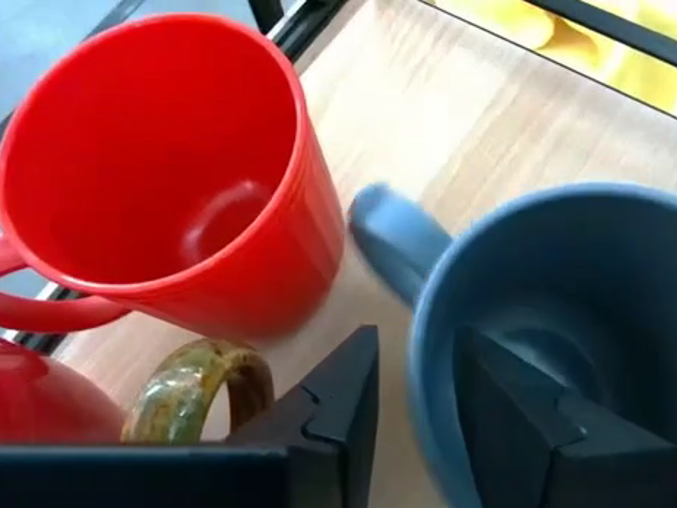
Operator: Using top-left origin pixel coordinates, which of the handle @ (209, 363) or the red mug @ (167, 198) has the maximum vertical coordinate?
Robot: the handle
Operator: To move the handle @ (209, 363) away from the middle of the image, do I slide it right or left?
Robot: left
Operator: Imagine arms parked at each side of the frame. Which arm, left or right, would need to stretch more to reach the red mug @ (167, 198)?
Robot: right
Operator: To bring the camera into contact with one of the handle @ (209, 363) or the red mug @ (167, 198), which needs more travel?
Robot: the red mug
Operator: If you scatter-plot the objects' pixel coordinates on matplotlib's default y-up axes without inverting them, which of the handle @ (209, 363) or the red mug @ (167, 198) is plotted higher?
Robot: the handle
